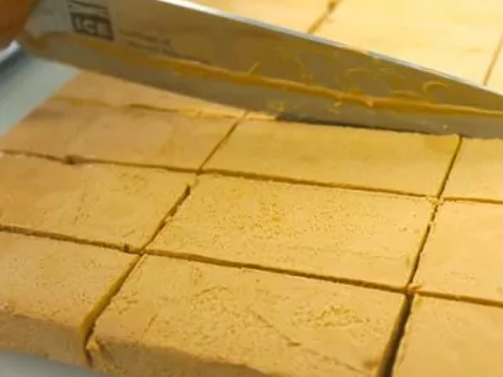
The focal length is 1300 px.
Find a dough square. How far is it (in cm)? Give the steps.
Position in the image: (301, 229)
Edges: (170, 221), (421, 241)
Size in pixels = √((421 − 170)² + (241 − 221)²) = 252 px
Physical size ≈ 7.4 cm
Depth = focal length × physical size / size in pixels = 1300 × 7.4 / 252 = 38.2 cm
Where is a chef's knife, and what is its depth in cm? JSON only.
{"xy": [268, 67], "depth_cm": 42.4}
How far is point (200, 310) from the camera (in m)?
0.358
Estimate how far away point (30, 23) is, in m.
0.445
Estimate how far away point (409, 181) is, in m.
0.397
